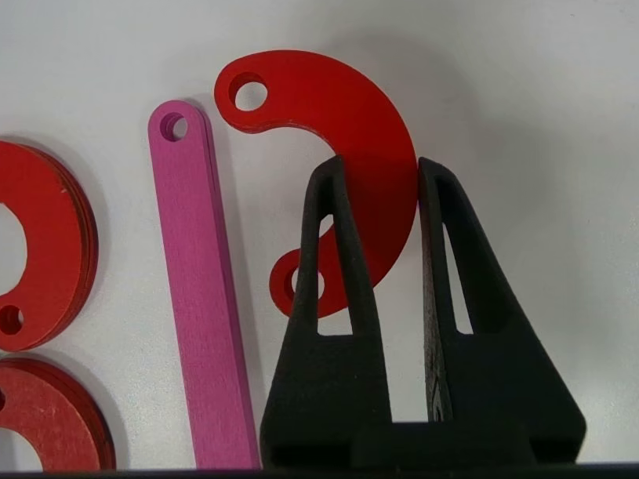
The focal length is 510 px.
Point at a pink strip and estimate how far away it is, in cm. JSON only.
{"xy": [191, 212], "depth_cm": 15.3}
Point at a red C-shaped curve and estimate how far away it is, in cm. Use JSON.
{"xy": [327, 102], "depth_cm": 12.7}
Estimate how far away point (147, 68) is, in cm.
16.4
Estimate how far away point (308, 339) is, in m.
0.078
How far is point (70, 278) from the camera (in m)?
0.158
